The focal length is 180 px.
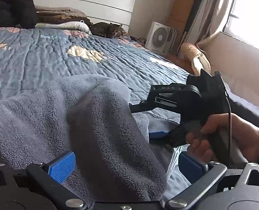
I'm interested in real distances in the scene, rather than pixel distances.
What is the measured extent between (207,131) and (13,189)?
249 millimetres

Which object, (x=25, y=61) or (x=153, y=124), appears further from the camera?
(x=25, y=61)

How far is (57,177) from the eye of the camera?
9.9 cm

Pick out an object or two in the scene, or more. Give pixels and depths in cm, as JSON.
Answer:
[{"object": "blue quilted bedspread", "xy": [32, 65], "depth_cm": 53.9}, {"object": "tabby cat", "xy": [108, 30], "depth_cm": 152.9}, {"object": "white headboard", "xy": [65, 0], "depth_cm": 141.0}, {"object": "small white fan", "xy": [160, 38], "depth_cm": 190.4}, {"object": "grey towel", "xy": [84, 119], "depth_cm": 26.8}]

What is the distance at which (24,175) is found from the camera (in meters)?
0.079

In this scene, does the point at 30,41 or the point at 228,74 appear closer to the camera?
the point at 30,41

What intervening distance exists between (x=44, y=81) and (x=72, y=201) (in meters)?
0.477

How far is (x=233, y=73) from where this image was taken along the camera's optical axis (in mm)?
1492

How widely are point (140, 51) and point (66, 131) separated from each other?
114.1cm

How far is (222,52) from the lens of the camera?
61.79 inches

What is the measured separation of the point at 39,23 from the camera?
45.12 inches

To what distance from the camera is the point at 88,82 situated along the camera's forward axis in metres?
0.392

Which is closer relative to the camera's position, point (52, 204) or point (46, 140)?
point (52, 204)

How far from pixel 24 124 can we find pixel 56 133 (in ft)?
0.176

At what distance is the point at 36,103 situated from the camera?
0.276 metres

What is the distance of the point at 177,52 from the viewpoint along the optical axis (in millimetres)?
1944

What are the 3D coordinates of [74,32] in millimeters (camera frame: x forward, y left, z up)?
(1294, 440, 596)

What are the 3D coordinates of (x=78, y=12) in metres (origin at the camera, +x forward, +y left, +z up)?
(1.410, 0.465, 0.855)
